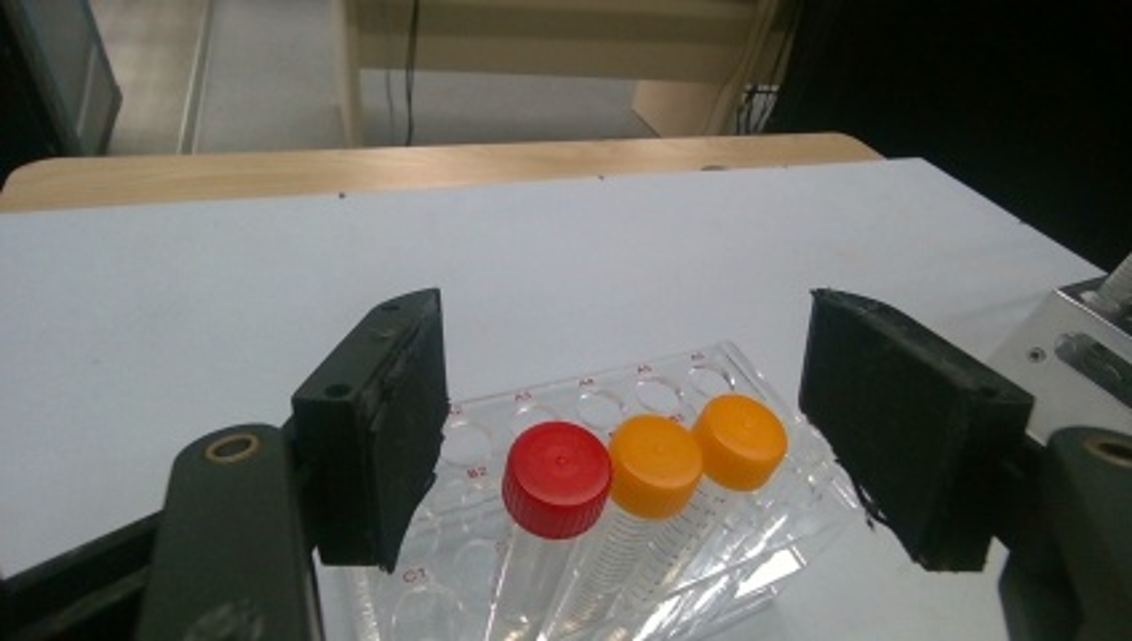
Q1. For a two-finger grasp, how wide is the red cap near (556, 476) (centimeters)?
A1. 2.0 cm

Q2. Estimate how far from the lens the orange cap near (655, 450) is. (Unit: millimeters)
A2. 125 mm

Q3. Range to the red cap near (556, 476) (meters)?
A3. 0.110 m

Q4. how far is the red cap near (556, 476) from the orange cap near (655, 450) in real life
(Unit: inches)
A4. 1.0 in

